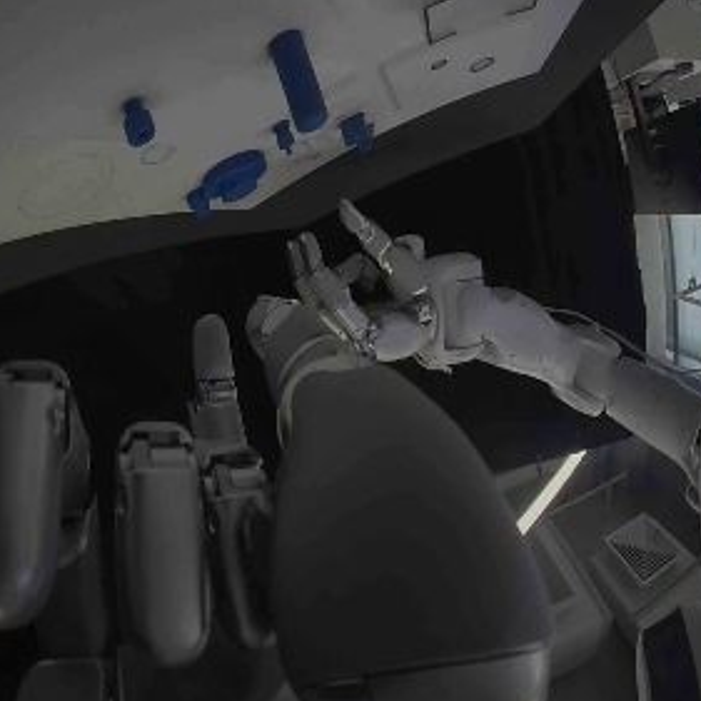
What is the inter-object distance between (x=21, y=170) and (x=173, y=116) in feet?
0.267

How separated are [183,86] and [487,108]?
1.400 ft

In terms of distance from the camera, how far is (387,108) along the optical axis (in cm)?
28.9

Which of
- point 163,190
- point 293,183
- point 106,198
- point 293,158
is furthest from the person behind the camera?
point 293,183

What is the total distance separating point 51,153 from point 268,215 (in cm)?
42.9

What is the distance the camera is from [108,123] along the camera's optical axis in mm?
110

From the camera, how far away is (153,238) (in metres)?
0.341

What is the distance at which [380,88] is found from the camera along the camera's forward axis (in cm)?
24.4

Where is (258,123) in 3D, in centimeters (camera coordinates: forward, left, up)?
(21.5, 6.0, 13.0)

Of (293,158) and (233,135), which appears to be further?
(293,158)

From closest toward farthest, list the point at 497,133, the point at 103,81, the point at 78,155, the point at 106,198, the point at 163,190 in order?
the point at 103,81 < the point at 78,155 < the point at 106,198 < the point at 163,190 < the point at 497,133

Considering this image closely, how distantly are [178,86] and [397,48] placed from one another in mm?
148

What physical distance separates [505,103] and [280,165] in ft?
1.052

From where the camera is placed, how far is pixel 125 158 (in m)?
0.164

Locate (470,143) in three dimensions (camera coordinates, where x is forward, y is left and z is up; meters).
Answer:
(0.604, -0.239, 0.322)

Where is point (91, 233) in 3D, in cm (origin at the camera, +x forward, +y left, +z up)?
(23.1, 22.0, 9.1)

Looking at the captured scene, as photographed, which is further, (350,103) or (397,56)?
(350,103)

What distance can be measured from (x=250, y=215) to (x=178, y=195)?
0.227 m

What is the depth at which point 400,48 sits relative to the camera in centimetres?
19.8

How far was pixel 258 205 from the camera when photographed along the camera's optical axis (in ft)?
1.478

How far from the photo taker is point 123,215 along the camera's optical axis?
228mm

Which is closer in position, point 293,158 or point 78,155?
point 78,155

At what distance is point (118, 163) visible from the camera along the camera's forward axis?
6.41 inches
